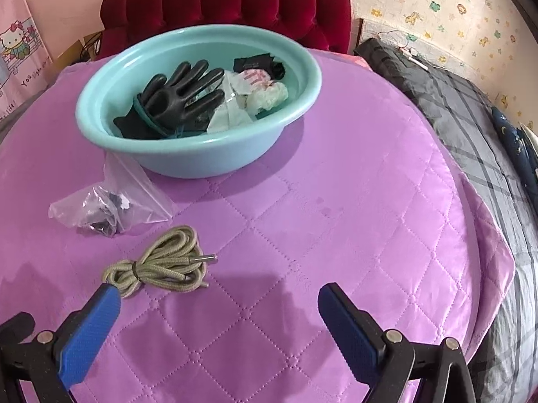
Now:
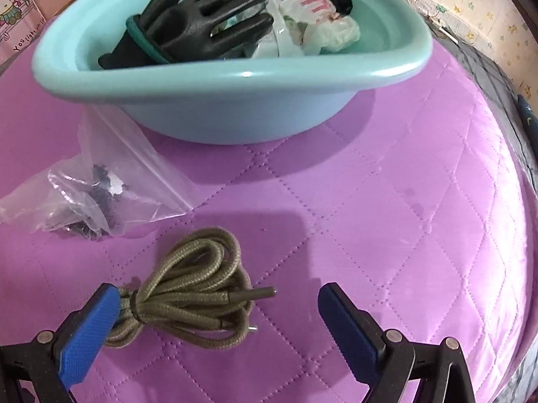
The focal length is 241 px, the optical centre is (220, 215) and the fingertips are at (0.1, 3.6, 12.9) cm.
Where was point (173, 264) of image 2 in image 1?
[158, 244]
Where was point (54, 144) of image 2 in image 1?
[74, 172]
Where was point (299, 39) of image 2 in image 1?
[244, 103]
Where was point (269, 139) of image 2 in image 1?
[220, 173]
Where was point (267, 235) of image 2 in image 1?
[217, 231]
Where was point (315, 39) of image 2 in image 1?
[253, 103]
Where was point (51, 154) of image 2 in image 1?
[71, 179]
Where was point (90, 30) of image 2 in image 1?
[108, 96]
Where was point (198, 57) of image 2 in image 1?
[177, 123]
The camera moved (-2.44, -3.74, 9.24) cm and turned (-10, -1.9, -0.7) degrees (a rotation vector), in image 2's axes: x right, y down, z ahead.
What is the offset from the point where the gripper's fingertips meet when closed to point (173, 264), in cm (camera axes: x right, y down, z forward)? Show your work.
Match in image 1: (158, 244)
Lens distortion: small
Corrected for the turn = (158, 244) rotated by (10, 1.9, 0.7) degrees = (167, 201)
Shift in y = 201 - 264 = -63 px
Pixels from centre = 201 - 215 = -14 px
Depth = (focal length * move down - pixels from centre * move ahead) / shift = (241 * (-3.74) - (-14) * 9.24) / (-63) = (-901.34 - (-129.36)) / (-63) = -771.98 / (-63) = 12.3 cm
Right of the camera = (x - centre x) * depth / focal length = (173 - 220) * 12.3 / 241 = -2.4 cm
Down from the camera = (y - centre y) * depth / focal length = (264 - 215) * 12.3 / 241 = 2.5 cm
From the fingertips = (right, down, depth) - fingertips = (-2.4, 2.5, 12.3) - (0.1, 3.6, 12.9) = (-2.5, -1.1, -0.6) cm
Is that point where the fingertips would close? maybe
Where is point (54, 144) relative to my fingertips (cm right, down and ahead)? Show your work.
Match in image 1: (74, 172)
Lens distortion: too large to triangulate
Estimated depth ~ 17.9 cm
Right of the camera ~ -15.5 cm
Down from the camera ~ -6.7 cm
From the fingertips = (right, down, depth) - fingertips = (-15.5, -6.7, 17.9) - (0.1, 3.6, 12.9) = (-15.6, -10.3, 5.0) cm
Is that point where the fingertips would close? no
